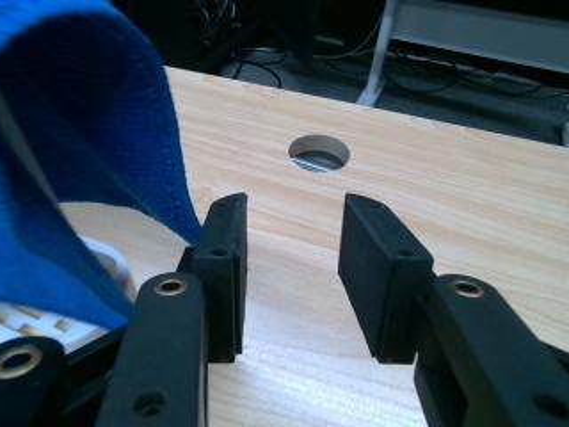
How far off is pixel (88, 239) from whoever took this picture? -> 242 mm.
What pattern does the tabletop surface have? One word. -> Woodgrain
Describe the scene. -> A black two-fingered gripper is held open over a light wooden tabletop with a round hole in it. Blue fabric hangs on the left, partly covering a white plastic item with slots. Behind the table are a dark floor, loose cables and a pale metal leg.
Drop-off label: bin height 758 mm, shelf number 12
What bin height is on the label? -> The label gives a bin height of 758 mm.
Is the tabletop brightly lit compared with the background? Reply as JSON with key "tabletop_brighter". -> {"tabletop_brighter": true}
